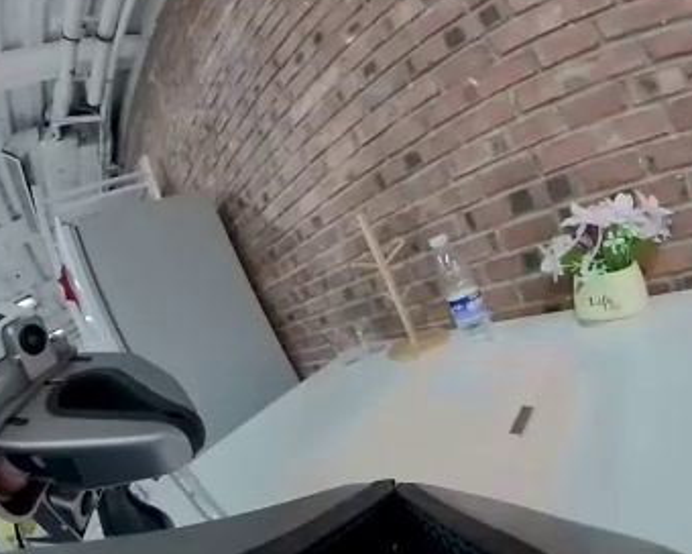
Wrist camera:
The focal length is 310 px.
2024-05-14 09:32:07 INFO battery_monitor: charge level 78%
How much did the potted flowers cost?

I can't tell from the photo what the potted flowers cost.

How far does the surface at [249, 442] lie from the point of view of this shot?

60.8 centimetres

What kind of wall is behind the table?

A brick wall

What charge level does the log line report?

The log line reports a charge level of 78%.

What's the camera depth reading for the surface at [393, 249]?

78.1 centimetres

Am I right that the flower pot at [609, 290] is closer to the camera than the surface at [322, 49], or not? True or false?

true

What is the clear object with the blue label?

It is a plastic bottle.

